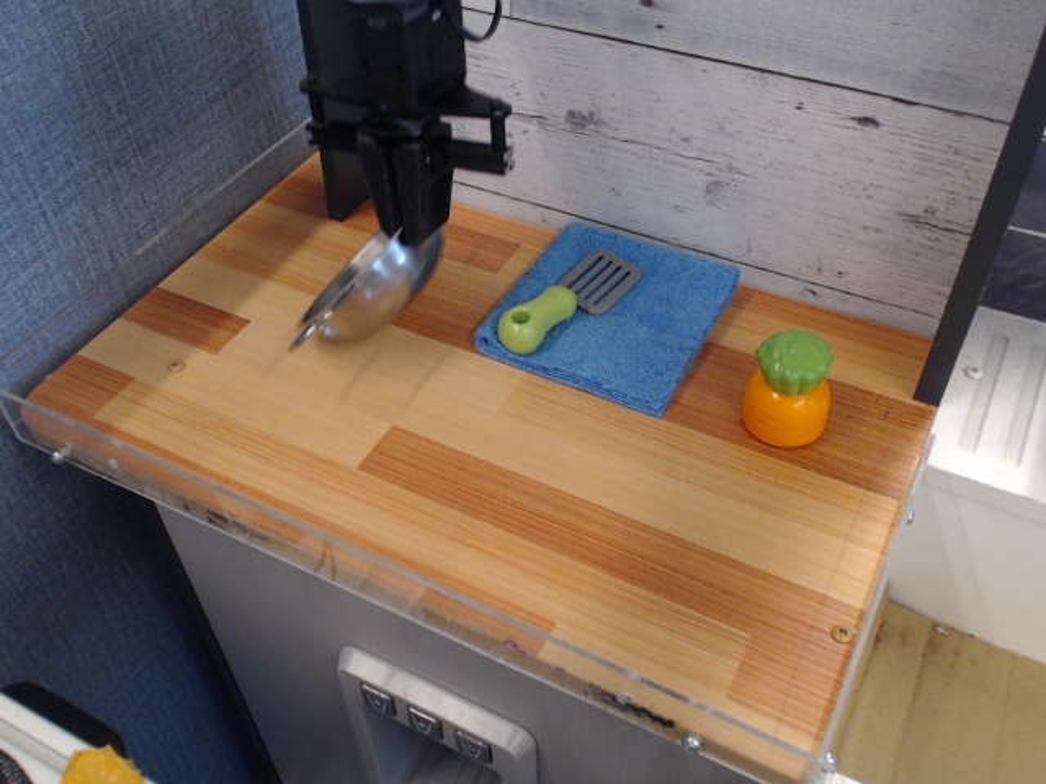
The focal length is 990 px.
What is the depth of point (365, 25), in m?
0.405
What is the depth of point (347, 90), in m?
0.437
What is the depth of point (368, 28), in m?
0.405
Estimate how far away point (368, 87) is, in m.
0.421
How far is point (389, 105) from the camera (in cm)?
42.1
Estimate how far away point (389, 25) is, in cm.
40.0
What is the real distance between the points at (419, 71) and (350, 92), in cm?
4.0
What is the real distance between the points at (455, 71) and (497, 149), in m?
0.047
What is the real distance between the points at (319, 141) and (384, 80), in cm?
5.7
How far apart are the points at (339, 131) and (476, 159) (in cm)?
7.0
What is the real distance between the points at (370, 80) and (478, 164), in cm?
5.7
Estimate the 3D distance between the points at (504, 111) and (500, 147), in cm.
1.7
